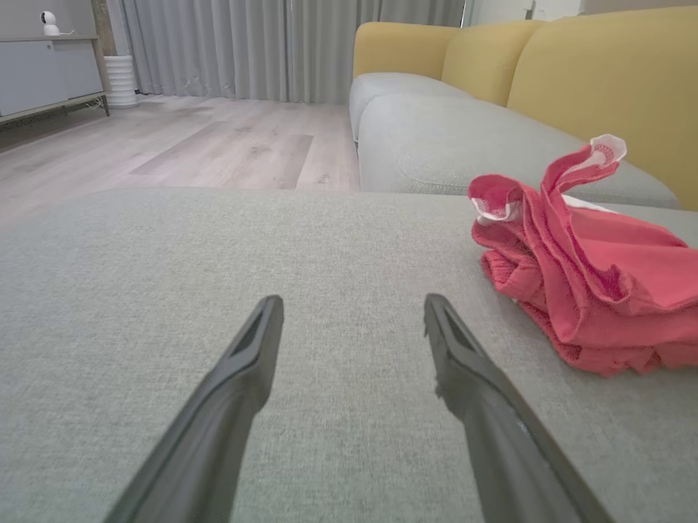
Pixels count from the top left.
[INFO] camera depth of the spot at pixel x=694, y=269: 7.4 inches
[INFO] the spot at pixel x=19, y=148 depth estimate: 69.1 inches
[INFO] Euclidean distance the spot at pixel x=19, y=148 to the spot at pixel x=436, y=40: 99.4 inches
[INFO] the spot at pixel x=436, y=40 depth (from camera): 95.8 inches
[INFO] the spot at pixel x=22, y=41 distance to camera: 67.4 inches
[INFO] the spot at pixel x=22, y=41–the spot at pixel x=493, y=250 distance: 98.5 inches
